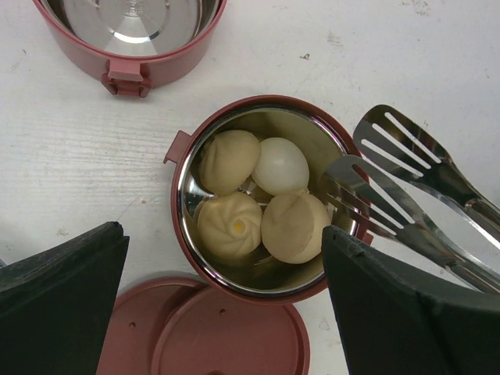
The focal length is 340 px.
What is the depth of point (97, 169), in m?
0.292
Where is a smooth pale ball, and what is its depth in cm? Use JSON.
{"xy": [280, 175], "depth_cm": 28.3}
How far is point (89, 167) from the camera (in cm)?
29.0
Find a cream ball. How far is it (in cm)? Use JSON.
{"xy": [231, 151], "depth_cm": 26.2}
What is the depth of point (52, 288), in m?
0.090
